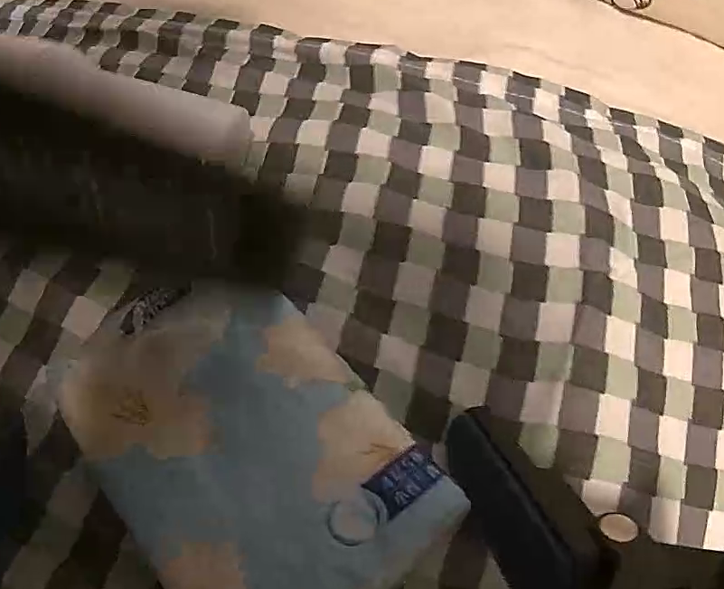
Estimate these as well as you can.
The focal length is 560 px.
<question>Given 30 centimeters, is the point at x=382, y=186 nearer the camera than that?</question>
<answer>Yes</answer>
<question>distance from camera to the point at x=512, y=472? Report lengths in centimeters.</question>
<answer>The camera is 9.4 centimeters from the point at x=512, y=472.</answer>
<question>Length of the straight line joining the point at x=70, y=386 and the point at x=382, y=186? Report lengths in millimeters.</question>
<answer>Roughly 95 millimeters in a straight line.</answer>
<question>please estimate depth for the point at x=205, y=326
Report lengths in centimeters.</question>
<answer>That's 10.3 centimeters.</answer>
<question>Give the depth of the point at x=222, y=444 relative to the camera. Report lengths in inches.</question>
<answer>It's 3.7 inches away.</answer>
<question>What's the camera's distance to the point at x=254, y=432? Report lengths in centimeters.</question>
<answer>9.5 centimeters or so.</answer>
